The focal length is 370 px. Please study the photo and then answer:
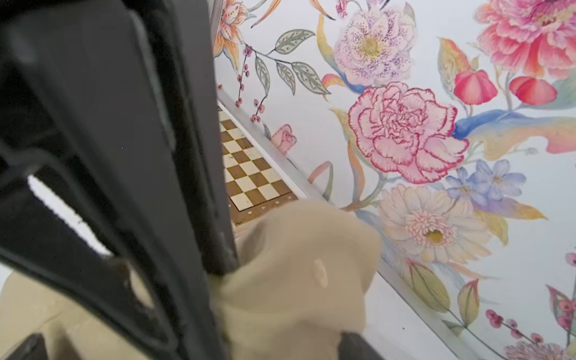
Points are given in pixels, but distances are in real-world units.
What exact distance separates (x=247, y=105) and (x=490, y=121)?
16.42 inches

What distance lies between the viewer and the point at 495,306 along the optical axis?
0.55 metres

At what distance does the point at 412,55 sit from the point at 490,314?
1.044 ft

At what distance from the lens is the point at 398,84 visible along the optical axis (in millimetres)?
543

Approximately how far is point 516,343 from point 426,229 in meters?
0.15

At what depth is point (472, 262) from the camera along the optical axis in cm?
54.8

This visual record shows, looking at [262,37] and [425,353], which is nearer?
[425,353]

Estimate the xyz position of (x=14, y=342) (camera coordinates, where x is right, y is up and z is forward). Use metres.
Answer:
(-0.075, -0.042, 0.089)

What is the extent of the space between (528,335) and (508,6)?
0.35 metres

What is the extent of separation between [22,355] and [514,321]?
1.880ft

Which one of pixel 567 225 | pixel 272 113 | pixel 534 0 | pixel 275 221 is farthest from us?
pixel 272 113

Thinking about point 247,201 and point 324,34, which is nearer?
point 247,201

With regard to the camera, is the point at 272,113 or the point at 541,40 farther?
the point at 272,113

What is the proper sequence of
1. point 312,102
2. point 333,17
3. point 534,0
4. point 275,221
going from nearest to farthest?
1. point 275,221
2. point 534,0
3. point 333,17
4. point 312,102

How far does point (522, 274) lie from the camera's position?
1.696 ft

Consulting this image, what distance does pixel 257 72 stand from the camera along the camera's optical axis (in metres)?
0.71

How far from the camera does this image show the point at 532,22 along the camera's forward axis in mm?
435

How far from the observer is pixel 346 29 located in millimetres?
571

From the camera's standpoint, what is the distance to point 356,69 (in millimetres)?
577

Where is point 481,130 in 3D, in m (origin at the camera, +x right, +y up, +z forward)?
(0.215, 0.057, 0.495)

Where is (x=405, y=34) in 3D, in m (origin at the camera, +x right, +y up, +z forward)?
(0.145, 0.178, 0.517)

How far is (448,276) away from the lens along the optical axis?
22.52 inches

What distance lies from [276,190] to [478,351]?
0.32 meters
